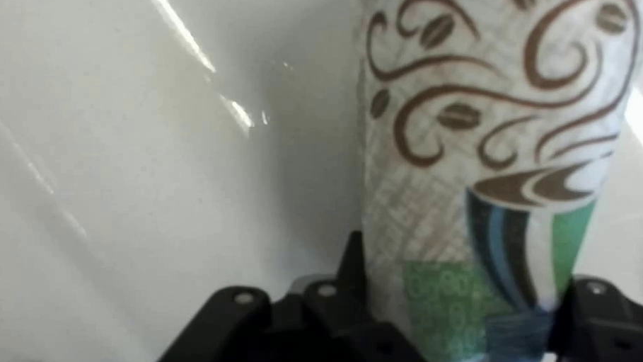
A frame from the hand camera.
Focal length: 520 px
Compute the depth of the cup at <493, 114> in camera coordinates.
0.112 meters.
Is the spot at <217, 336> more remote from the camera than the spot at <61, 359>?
No.
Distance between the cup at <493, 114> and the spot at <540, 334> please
0.062 meters.
